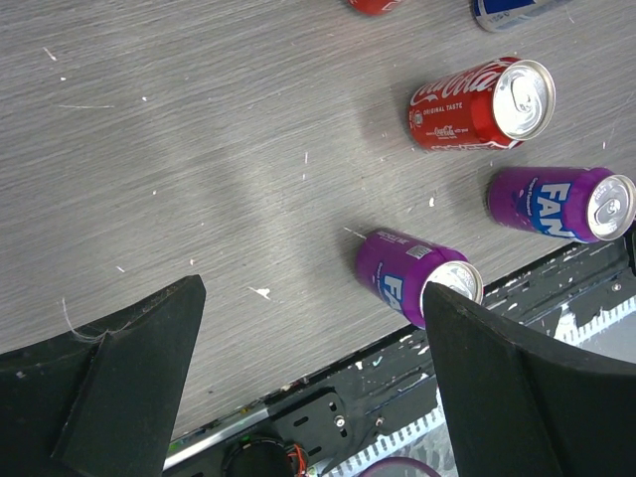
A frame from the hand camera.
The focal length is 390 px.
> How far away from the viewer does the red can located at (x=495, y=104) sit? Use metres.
0.266
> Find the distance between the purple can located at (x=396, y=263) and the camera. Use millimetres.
307
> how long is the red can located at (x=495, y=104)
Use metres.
0.118
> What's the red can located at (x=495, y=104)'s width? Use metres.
0.062
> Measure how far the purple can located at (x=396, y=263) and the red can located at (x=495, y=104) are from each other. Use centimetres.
13.4
